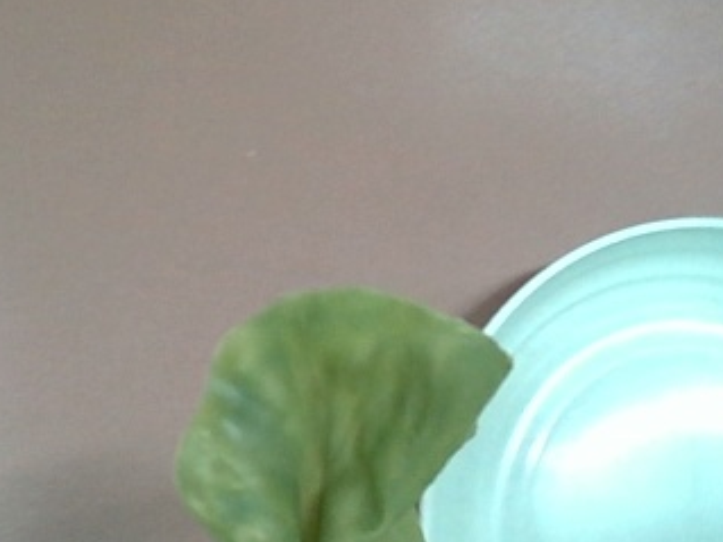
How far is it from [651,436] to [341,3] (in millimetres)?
183

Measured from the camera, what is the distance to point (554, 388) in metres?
0.281

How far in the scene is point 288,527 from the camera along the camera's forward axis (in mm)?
149

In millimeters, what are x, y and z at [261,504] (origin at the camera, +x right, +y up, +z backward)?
(-17, -41, -150)

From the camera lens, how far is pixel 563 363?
282mm

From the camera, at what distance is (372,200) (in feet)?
0.983

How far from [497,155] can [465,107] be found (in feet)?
0.066

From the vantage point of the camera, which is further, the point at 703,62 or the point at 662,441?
the point at 703,62

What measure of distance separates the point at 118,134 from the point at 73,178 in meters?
0.021

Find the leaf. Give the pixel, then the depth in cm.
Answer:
(336, 456), 15.1 cm

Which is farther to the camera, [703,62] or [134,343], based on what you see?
[703,62]

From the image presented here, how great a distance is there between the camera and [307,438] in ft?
0.497

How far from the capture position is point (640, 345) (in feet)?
0.949

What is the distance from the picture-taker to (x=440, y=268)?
297mm

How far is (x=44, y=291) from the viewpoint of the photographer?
0.276 m

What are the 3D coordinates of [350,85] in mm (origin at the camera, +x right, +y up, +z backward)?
(-4, 63, -310)

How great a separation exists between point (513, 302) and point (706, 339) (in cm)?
7.6
